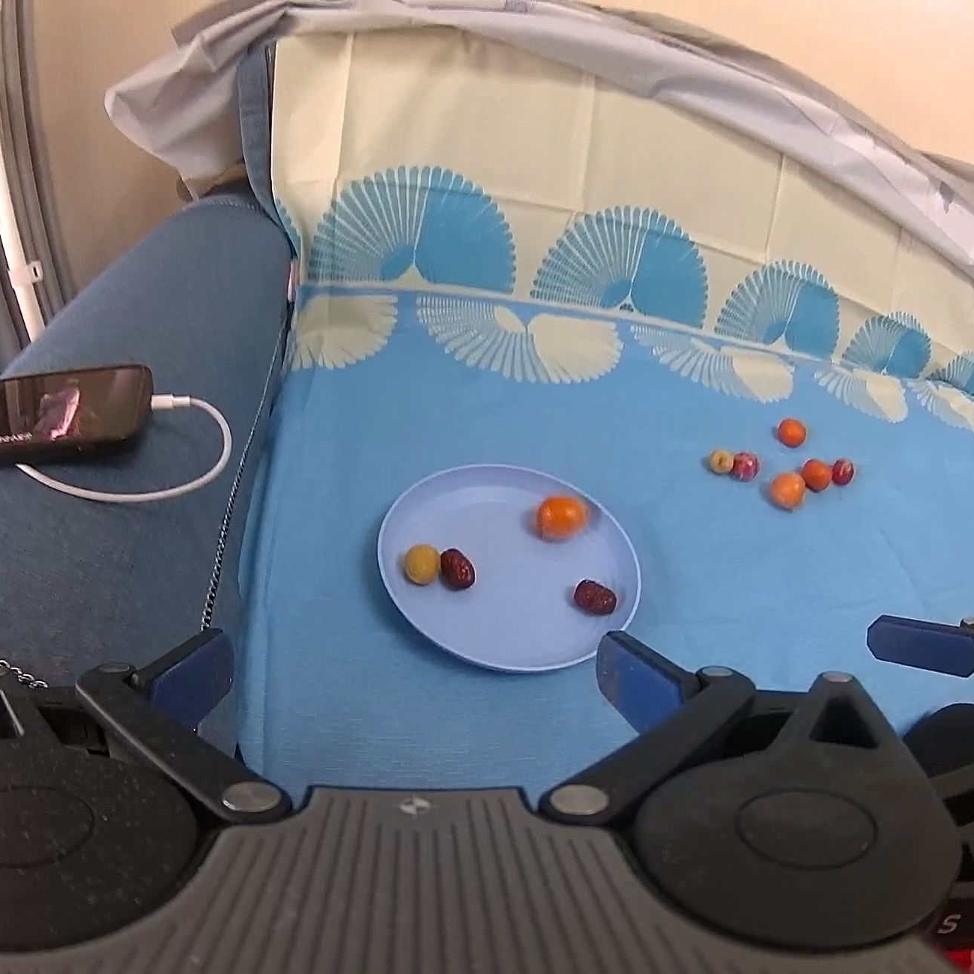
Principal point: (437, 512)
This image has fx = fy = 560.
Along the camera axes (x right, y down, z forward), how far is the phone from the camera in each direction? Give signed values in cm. (-19.9, -4.5, 25.3)
